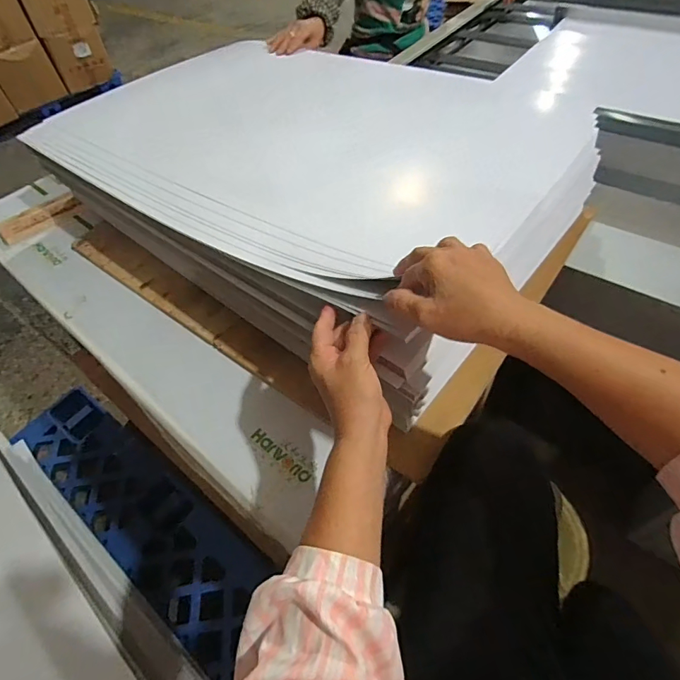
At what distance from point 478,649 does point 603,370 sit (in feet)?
0.979

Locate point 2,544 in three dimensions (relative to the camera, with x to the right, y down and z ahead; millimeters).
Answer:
(-629, 379, 833)

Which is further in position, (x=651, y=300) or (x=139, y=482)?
(x=139, y=482)

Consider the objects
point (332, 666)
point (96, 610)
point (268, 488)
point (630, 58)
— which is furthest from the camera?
point (630, 58)

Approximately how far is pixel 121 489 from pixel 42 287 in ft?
2.442

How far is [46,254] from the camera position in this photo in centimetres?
82.3

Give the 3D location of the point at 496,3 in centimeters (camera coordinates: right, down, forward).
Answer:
(52.9, -113.9, 141.8)

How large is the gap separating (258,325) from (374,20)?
3.949 ft

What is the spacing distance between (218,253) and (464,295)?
0.345 meters

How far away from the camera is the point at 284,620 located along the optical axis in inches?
13.63

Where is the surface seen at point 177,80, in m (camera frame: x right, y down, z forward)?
(-0.345, -0.550, 0.899)

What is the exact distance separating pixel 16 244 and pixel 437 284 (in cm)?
87.9

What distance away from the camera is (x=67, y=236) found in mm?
853

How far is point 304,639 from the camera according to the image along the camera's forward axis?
1.082 feet

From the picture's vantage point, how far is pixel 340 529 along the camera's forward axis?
0.360 metres

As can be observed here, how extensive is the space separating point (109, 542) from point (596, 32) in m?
2.084

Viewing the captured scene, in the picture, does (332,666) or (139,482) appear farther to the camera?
(139,482)

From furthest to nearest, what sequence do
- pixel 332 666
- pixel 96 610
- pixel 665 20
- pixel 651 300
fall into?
pixel 665 20
pixel 96 610
pixel 651 300
pixel 332 666

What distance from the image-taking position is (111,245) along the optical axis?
2.660 feet

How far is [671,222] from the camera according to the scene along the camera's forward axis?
0.772m

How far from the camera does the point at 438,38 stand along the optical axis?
1.356 metres

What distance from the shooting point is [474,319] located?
0.329m

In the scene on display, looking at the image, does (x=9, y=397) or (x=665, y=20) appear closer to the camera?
(x=665, y=20)
